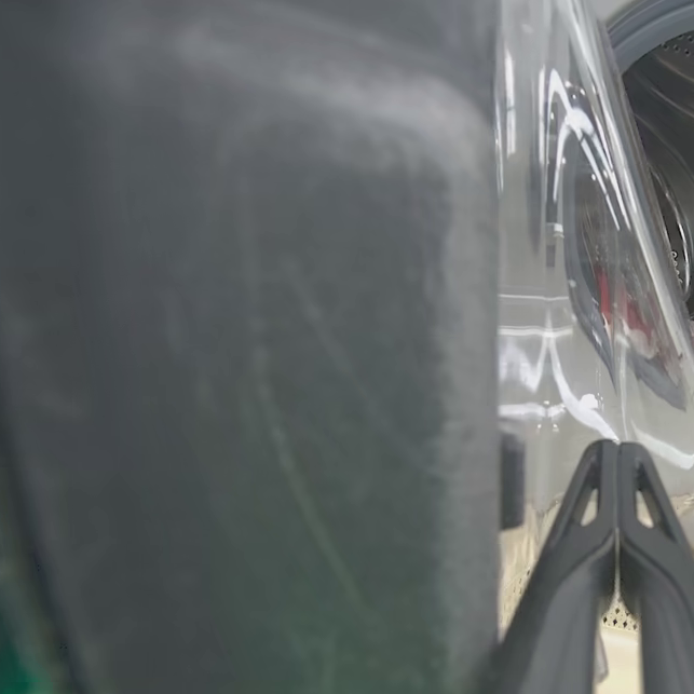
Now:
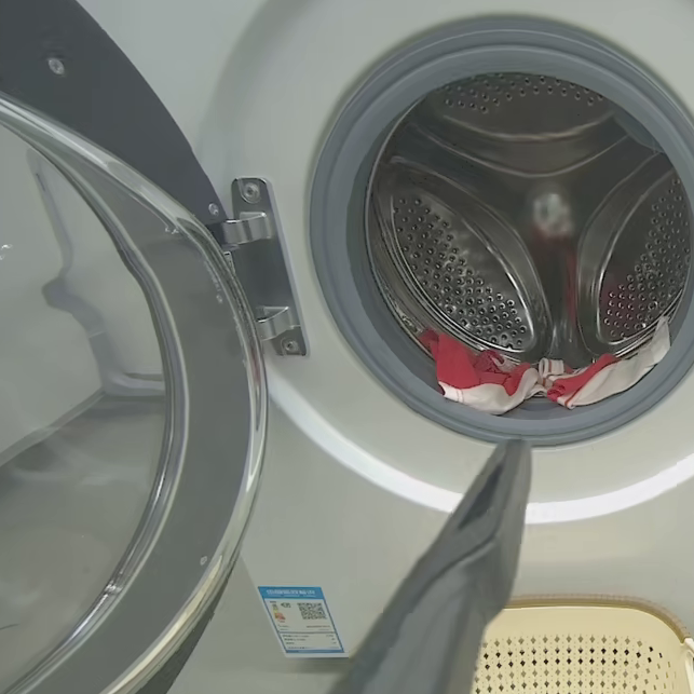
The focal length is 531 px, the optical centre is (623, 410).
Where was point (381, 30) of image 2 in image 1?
out of view
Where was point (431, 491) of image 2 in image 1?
[580, 414]
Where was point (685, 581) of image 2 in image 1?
out of view
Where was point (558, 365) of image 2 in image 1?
out of view
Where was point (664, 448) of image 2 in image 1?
out of view
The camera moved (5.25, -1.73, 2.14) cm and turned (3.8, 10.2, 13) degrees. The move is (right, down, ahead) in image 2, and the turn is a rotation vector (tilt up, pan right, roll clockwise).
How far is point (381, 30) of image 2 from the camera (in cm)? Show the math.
In image 1: out of view, so can't triangulate
Depth by eye ≈ 35.8 cm
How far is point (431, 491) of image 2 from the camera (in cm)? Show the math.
In image 1: (580, 414)
Lens distortion: small
Without the rotation = (580, 414) rotated by (-3.8, -10.2, -13) degrees = (489, 471)
Shift in x = 489 - 431 = 58 px
Pixels from centre = 489 - 623 = -134 px
Depth = (focal length × move right - pixels from centre × move ahead) / shift = (531 × 5.25 - (-134) × 2.14) / 58 = (2787.75 - (-286.76)) / 58 = 3074.51 / 58 = 53.0 cm
